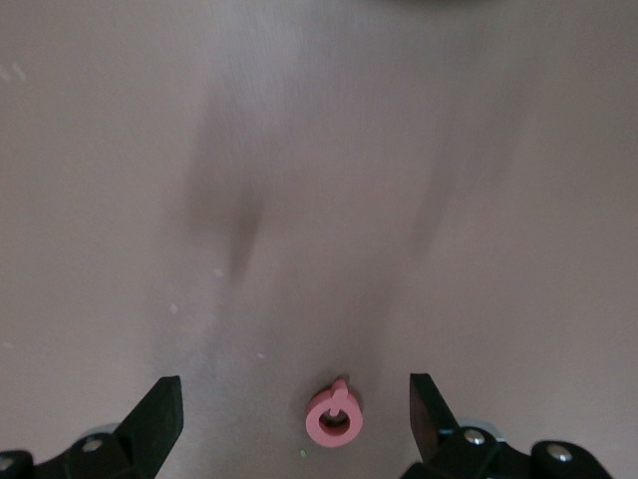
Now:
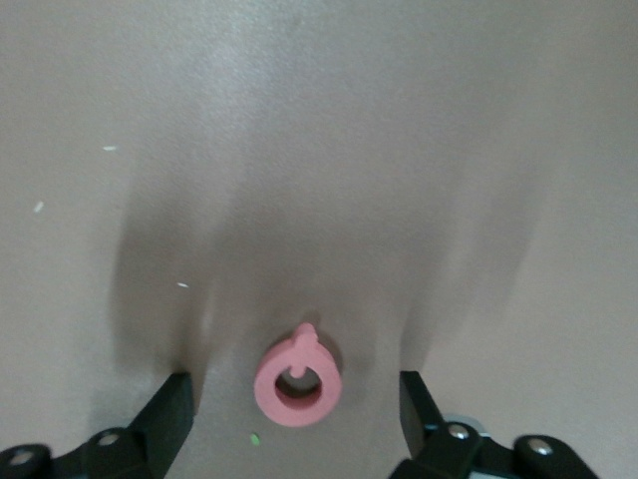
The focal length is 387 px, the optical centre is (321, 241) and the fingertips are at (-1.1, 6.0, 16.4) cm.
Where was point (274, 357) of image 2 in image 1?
[318, 403]
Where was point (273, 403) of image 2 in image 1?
[318, 432]
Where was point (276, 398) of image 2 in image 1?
[320, 429]
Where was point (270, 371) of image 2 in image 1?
[316, 412]
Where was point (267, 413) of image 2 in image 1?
[314, 439]
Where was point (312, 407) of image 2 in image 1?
[344, 434]
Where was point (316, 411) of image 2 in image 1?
[346, 436]
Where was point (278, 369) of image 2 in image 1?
[321, 410]
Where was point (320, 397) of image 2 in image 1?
[349, 428]
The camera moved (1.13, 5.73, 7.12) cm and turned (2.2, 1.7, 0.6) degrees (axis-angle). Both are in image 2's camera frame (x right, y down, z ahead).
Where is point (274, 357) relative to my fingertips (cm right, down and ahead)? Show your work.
Match in image 1: (318, 403)
Lens distortion: small
Without the rotation = (318, 403) rotated by (-2.2, -1.7, -0.6) degrees = (308, 421)
Parallax in y = 421 - 357 = 64 px
Pixels from centre = 421 - 241 = 180 px
Depth = (focal length * move down - pixels from centre * move ahead) / parallax = (387 * 5.73 - 180 * 7.12) / 64 = (2217.51 - 1281.6) / 64 = 935.91 / 64 = 14.6 cm
Right of the camera = (x - centre x) * depth / focal length = (274 - 321) * 14.6 / 387 = -1.8 cm
Down from the camera = (y - centre y) * depth / focal length = (357 - 241) * 14.6 / 387 = 4.4 cm
Offset = (right, down, depth) - fingertips = (-1.8, 4.4, 14.6) - (-1.1, 6.0, 16.4) = (-0.7, -1.6, -1.8) cm
Between the fingers? maybe
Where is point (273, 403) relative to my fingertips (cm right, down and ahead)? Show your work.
Match in image 1: (318, 432)
Lens distortion: small
Without the rotation = (318, 432) rotated by (-2.2, -1.7, -0.6) degrees = (308, 451)
Parallax in y = 451 - 403 = 48 px
Pixels from centre = 451 - 241 = 210 px
Depth = (focal length * move down - pixels from centre * move ahead) / parallax = (387 * 5.73 - 210 * 7.12) / 48 = (2217.51 - 1495.2) / 48 = 722.31 / 48 = 15.0 cm
Right of the camera = (x - centre x) * depth / focal length = (273 - 321) * 15.0 / 387 = -1.9 cm
Down from the camera = (y - centre y) * depth / focal length = (403 - 241) * 15.0 / 387 = 6.3 cm
Offset = (right, down, depth) - fingertips = (-1.9, 6.3, 15.0) - (-1.1, 6.0, 16.4) = (-0.8, 0.3, -1.4) cm
Between the fingers? yes
